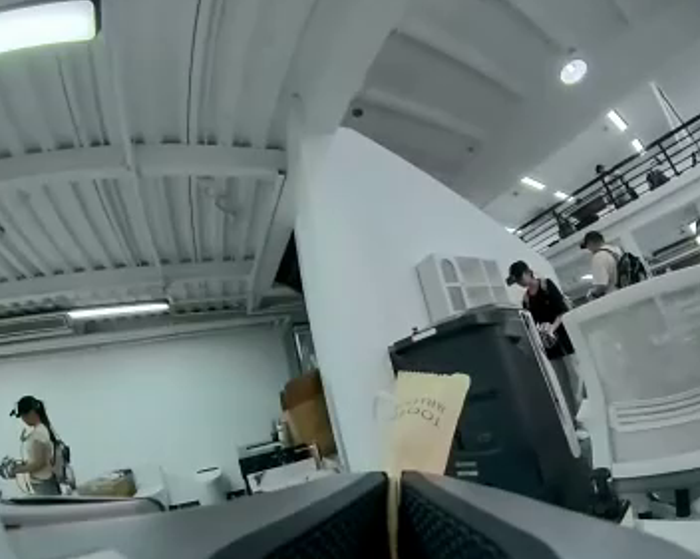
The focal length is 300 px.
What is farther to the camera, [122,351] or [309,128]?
[122,351]

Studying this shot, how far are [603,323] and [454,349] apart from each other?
59.8cm

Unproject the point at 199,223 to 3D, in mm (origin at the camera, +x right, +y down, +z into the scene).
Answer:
(-1417, -544, 2754)

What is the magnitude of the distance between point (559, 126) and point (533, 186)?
1.371 meters

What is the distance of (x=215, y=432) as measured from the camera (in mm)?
3784

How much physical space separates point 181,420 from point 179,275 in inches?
82.52

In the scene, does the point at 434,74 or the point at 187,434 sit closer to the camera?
the point at 187,434

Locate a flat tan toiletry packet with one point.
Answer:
(416,412)

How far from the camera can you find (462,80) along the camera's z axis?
4602 millimetres

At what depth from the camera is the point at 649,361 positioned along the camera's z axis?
488mm

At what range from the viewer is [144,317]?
396.0 centimetres

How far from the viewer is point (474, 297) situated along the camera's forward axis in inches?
103.42

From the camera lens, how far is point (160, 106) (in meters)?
1.570

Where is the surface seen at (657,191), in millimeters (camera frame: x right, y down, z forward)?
(4913, -1673, 3378)

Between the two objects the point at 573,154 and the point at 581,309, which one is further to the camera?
the point at 573,154

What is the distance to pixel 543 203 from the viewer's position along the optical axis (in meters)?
5.680

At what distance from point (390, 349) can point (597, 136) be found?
6.090 meters

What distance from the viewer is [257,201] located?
2666 millimetres
